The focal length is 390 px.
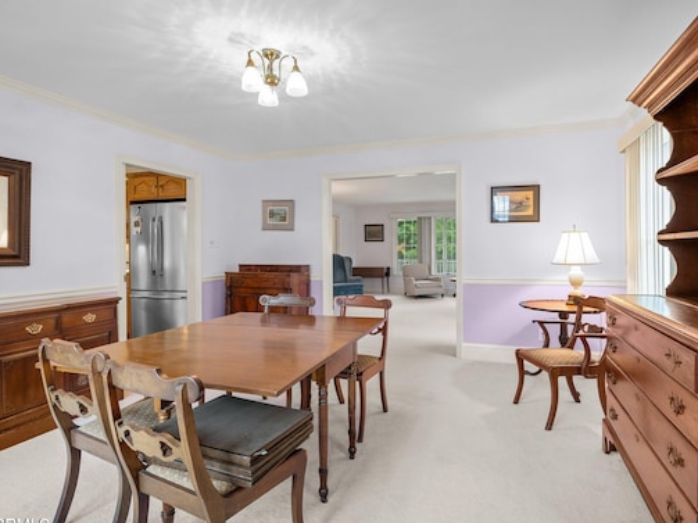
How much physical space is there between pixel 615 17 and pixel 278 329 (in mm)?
2473

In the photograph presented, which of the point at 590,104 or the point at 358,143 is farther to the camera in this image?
the point at 358,143

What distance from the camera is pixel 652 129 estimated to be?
9.39ft

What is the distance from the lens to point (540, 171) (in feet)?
12.8

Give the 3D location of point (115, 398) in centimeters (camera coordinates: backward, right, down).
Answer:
(-133, -75, 45)

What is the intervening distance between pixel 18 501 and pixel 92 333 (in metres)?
1.26

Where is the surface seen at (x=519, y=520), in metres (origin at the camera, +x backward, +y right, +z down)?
(-1.70, 0.75, 1.13)

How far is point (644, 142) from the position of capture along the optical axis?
303cm

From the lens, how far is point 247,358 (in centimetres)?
168

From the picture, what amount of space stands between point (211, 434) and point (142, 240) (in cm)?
396

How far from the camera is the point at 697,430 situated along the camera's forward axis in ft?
3.80

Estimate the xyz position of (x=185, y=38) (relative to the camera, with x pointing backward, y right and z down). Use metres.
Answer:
(-2.28, -0.92, -1.27)

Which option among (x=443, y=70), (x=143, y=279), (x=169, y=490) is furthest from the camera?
(x=143, y=279)

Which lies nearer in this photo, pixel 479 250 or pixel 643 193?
pixel 643 193

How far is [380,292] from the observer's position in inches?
413

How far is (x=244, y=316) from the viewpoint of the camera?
2.74 metres

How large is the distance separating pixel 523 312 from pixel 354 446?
8.44 feet

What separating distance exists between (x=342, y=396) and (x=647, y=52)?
309 cm

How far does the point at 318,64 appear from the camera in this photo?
2.57m

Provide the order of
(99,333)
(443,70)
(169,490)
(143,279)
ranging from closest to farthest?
(169,490) < (443,70) < (99,333) < (143,279)

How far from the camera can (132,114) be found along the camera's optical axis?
11.6 feet

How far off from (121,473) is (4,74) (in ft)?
9.14
